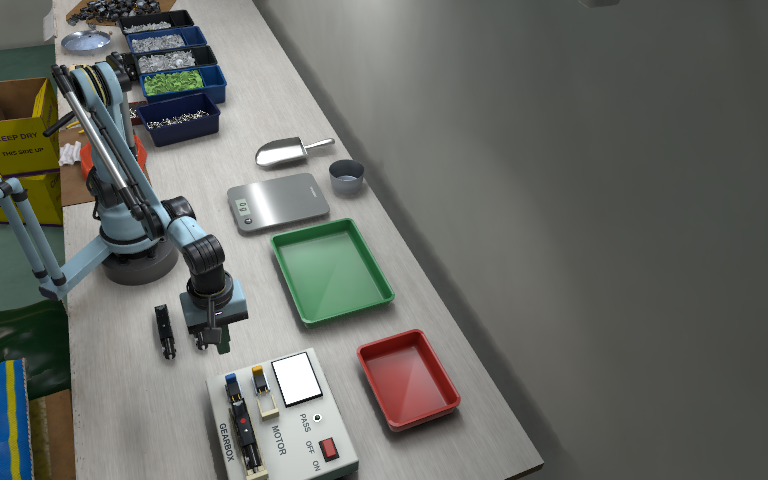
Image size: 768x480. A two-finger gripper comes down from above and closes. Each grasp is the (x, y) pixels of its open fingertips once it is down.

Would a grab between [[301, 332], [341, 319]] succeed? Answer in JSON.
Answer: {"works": false, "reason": "finger_hits_object"}

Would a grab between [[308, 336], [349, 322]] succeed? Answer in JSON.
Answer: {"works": false, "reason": "finger_hits_object"}

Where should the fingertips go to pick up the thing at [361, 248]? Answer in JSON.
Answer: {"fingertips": [[280, 287], [315, 278]]}

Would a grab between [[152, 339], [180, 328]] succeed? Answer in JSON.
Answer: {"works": true}

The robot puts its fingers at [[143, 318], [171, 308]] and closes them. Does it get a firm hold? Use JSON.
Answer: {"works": false, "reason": "off_balance"}

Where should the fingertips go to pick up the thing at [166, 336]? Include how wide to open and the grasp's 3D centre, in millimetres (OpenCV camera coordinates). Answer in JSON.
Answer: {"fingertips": [[154, 337], [178, 331]], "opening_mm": 44, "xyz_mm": [-420, 182, 1139]}

